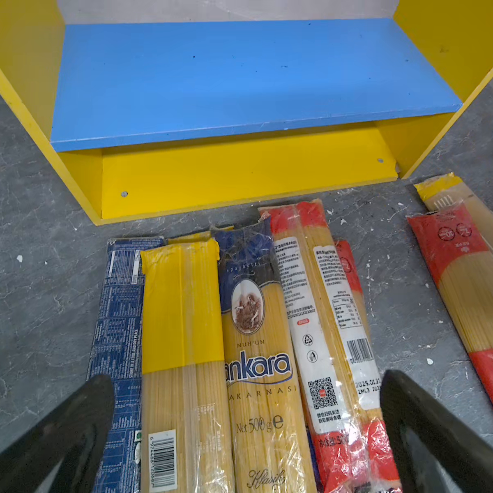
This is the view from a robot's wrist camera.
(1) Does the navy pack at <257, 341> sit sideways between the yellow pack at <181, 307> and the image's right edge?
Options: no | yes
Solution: yes
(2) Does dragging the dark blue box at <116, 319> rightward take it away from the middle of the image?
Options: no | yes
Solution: no
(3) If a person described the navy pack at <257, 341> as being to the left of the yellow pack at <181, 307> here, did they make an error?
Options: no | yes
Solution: yes
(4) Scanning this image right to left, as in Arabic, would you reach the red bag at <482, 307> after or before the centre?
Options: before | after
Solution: before
